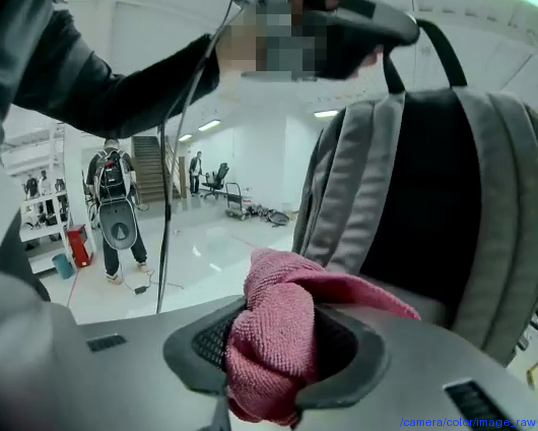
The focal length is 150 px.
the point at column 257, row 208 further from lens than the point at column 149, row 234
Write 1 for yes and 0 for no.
1
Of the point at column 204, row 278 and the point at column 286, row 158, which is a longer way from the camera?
the point at column 286, row 158
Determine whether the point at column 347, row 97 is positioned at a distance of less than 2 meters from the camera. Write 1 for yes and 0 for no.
0
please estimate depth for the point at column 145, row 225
roughly 2.87 meters
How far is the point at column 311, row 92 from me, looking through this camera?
roughly 2.75 meters
